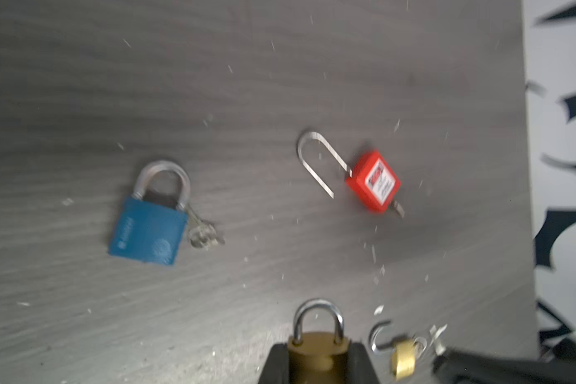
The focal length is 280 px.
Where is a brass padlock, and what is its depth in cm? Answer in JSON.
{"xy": [317, 349], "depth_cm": 8.7}
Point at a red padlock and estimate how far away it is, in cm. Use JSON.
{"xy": [372, 179], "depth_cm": 26.8}
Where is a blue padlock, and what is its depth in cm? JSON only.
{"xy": [149, 232], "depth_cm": 17.7}
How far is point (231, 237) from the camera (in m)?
0.22
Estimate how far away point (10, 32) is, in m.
0.15
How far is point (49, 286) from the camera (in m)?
0.16
